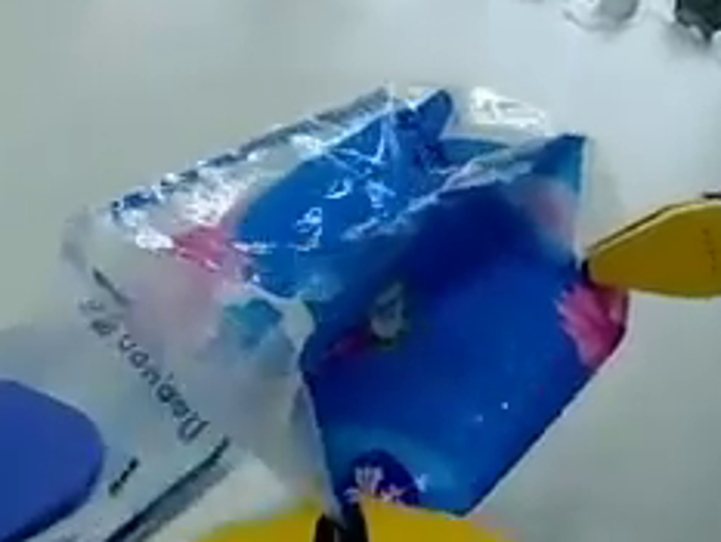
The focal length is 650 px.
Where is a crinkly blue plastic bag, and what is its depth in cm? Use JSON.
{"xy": [360, 283], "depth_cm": 13.4}
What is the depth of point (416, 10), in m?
0.782
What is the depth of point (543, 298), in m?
0.168
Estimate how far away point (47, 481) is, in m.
0.221
